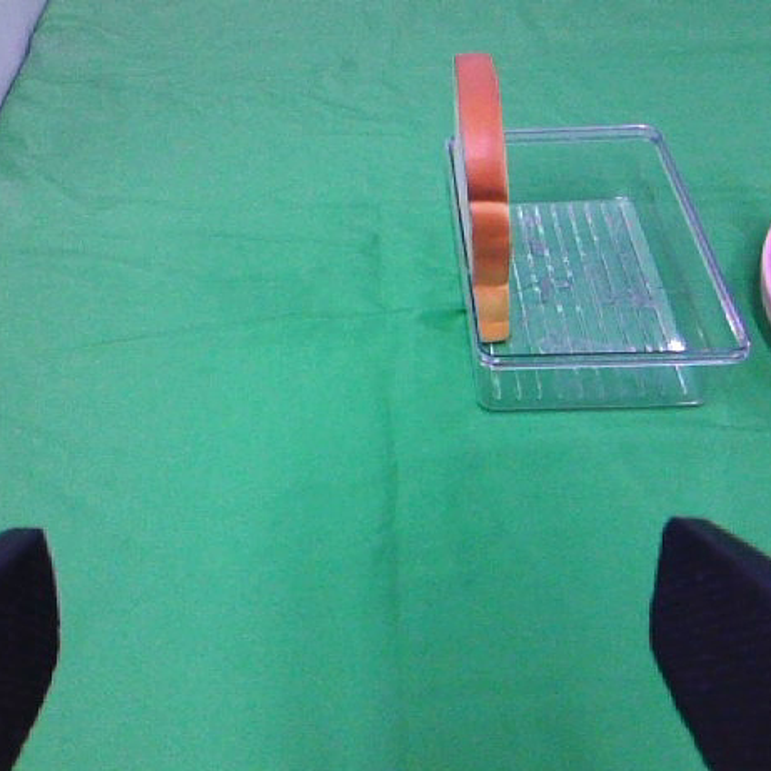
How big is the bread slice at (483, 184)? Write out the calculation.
Real size ≈ 15.2 cm
Edge pixels: (473, 53), (495, 341)
Size in the image = √((495 − 473)² + (341 − 53)²) = 289 px
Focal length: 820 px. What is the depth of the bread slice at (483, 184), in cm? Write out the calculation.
Depth = focal length × real size / size in the image = 820 × 15.2 / 289 = 43.1 cm
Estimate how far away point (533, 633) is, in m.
0.37
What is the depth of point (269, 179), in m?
0.58
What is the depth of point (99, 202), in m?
0.57
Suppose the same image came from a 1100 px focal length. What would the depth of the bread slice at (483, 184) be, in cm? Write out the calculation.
Depth = focal length × real size / size in the image = 1100 × 15.2 / 289 = 57.9 cm
